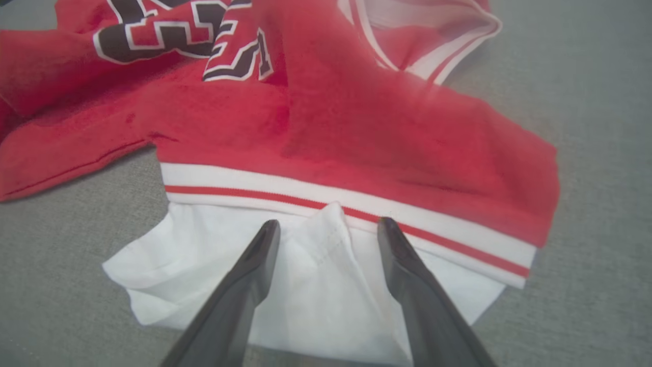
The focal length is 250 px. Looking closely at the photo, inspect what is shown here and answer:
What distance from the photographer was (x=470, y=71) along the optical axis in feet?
0.46

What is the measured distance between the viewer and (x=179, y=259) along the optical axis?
105mm

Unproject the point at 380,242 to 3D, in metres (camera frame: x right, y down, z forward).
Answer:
(0.021, 0.023, 0.094)

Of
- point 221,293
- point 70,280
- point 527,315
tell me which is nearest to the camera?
point 221,293

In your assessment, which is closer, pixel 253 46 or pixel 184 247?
pixel 184 247

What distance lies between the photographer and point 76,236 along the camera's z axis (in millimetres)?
127

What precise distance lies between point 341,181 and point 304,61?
0.162 feet

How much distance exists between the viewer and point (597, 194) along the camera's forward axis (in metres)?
0.10

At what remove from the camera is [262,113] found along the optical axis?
113 millimetres

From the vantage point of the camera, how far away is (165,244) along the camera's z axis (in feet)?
0.36

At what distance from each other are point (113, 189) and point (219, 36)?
0.333 feet

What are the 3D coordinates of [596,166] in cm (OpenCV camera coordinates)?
(12.2, -0.7, 10.8)

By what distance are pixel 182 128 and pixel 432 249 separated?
116mm

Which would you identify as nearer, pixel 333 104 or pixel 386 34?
pixel 333 104

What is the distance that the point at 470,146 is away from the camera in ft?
0.29

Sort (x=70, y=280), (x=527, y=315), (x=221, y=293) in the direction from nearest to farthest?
1. (x=221, y=293)
2. (x=527, y=315)
3. (x=70, y=280)

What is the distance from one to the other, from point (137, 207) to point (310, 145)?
96 millimetres

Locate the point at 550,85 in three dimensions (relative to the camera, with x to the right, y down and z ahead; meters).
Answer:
(0.123, -0.053, 0.132)

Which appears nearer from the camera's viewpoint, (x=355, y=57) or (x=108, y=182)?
(x=355, y=57)

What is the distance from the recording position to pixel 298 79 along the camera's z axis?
98 millimetres

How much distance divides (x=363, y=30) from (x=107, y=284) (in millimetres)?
178

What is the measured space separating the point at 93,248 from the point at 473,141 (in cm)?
18.0

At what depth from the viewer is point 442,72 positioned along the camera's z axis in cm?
12.9
